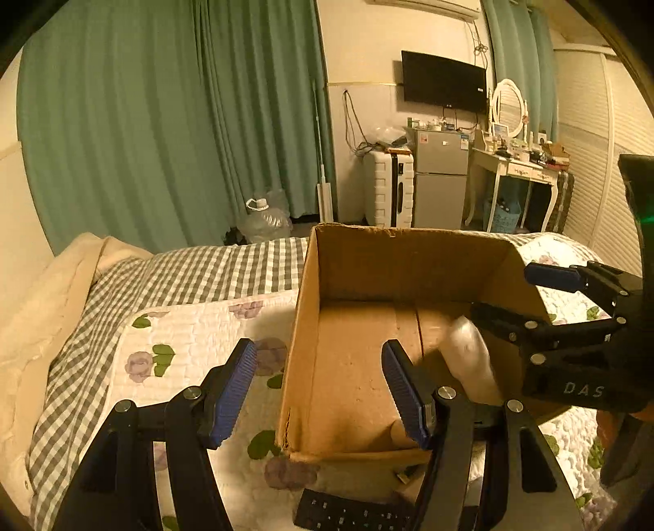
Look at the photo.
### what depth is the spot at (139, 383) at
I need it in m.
0.219 metres

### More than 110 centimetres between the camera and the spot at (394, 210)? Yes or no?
yes

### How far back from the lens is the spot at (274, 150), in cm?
181.8 centimetres

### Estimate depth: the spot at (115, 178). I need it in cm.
77.3 centimetres

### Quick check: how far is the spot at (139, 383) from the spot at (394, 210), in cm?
166.0 centimetres

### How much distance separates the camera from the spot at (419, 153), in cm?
136.4 centimetres

